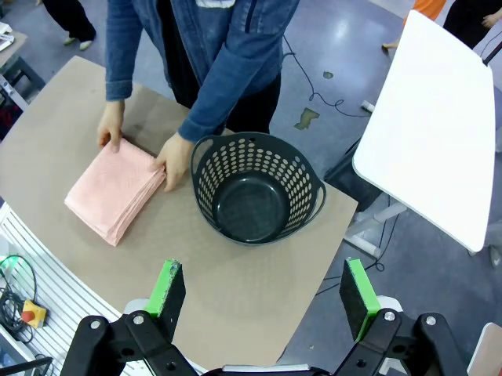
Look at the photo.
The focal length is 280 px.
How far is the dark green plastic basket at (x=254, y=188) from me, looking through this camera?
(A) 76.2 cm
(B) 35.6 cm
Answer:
(A) 76.2 cm
